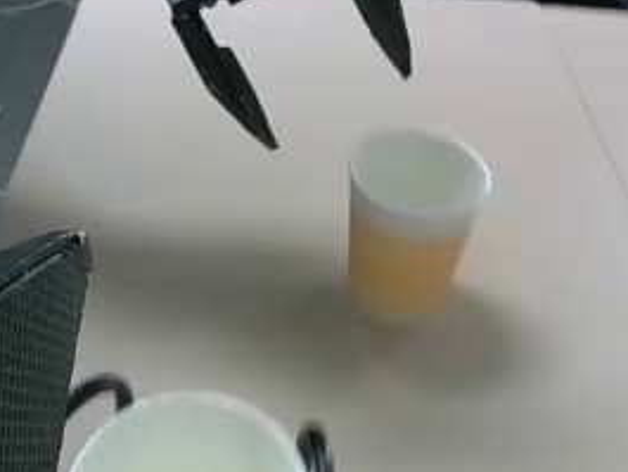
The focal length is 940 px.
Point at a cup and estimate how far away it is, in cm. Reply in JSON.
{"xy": [418, 179], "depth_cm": 46.9}
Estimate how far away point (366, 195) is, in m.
0.451
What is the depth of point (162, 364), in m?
0.451
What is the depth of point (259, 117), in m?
0.432
